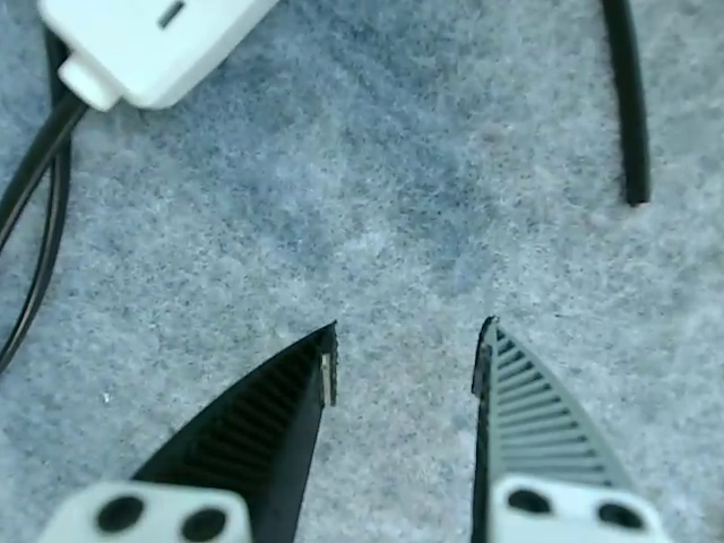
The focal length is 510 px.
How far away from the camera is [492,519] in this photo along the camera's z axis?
0.074 meters

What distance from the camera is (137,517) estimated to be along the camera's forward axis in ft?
0.240

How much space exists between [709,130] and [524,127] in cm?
5.4

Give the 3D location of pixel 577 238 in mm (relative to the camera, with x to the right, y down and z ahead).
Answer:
(65, -11, 153)

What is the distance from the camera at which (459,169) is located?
0.487 ft

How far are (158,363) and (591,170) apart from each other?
0.142m

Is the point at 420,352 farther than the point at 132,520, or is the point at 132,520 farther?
the point at 420,352

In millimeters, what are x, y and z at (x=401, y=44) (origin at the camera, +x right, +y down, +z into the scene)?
(11, -63, 141)

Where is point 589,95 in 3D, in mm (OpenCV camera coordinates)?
(65, -51, 145)

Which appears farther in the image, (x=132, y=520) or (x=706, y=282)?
(x=706, y=282)

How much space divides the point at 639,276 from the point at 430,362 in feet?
0.225

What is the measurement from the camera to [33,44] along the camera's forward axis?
13.9 centimetres

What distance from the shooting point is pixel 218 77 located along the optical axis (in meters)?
0.142

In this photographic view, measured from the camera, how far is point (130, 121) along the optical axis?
0.144m

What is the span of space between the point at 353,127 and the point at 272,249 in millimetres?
43

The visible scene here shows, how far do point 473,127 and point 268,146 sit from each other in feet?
0.192

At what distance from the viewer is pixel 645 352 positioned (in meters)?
0.161

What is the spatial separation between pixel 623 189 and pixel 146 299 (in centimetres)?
14.5

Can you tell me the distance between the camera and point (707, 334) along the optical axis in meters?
0.160

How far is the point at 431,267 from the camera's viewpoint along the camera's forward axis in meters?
0.154

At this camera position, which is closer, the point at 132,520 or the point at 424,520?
the point at 132,520
